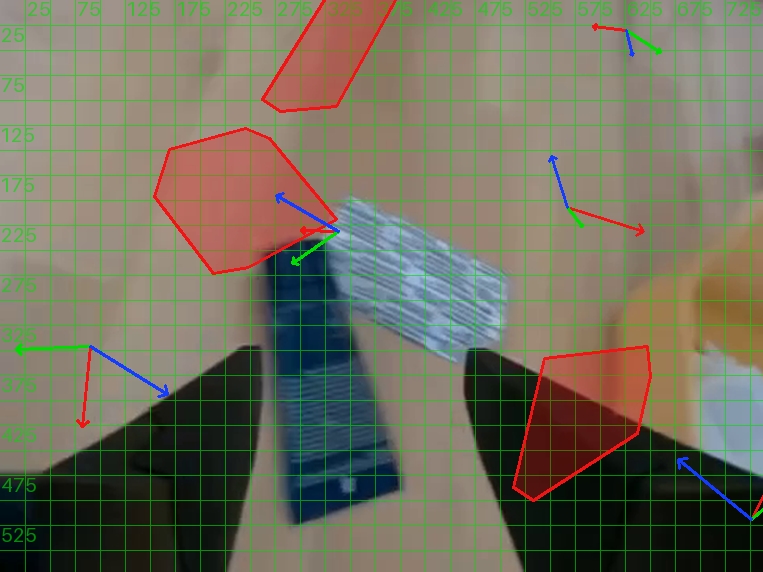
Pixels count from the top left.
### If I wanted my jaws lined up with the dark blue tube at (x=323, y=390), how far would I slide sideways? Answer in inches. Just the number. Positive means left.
+0.4

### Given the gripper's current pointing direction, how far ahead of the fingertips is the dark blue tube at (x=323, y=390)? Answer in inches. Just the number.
2.7

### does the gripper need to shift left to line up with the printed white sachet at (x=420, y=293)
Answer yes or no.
no

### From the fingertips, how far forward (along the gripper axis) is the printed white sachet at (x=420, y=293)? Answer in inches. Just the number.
4.8

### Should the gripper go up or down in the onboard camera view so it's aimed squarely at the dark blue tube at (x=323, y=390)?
down

